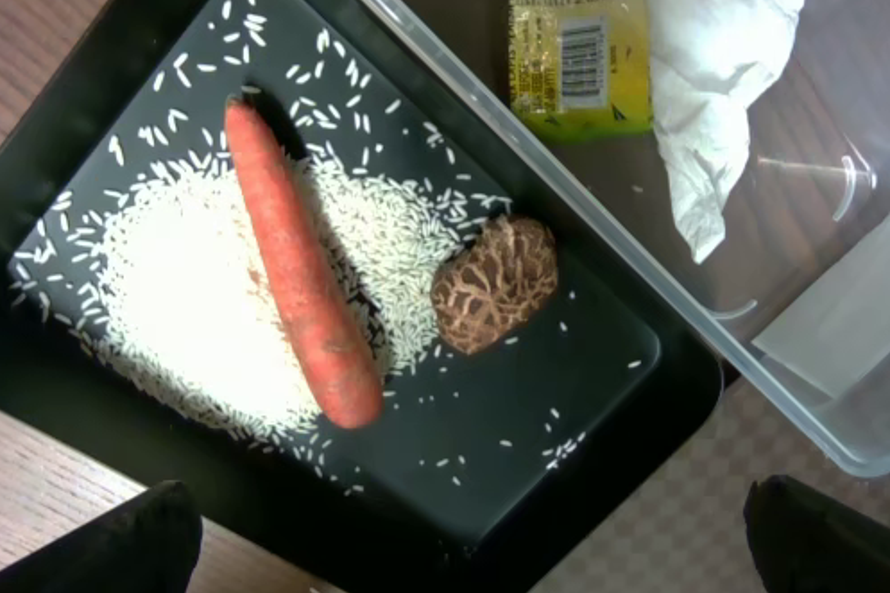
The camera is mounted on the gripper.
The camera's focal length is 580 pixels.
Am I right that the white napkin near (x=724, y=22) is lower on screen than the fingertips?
No.
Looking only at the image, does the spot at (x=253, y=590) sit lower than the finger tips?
Yes.
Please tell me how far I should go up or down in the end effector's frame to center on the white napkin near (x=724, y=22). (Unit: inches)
You'd move 2.8 in up.
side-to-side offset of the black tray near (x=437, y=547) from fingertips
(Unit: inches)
Estimate: 0.8 in left.
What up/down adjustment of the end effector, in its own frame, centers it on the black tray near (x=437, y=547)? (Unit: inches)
You'd move 7.1 in down.
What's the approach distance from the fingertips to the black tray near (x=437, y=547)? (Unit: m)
About 0.150 m, forward only.
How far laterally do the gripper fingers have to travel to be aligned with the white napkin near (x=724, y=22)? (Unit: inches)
3.7 in right, roughly.
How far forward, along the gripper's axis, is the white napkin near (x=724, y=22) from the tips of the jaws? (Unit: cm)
About 17.2 cm along the axis.
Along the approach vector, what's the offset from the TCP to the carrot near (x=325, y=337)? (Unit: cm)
12.7 cm along the approach axis.
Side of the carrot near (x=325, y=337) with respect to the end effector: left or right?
Should be left.
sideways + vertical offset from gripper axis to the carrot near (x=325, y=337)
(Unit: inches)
You'd move 2.3 in left and 1.6 in down.
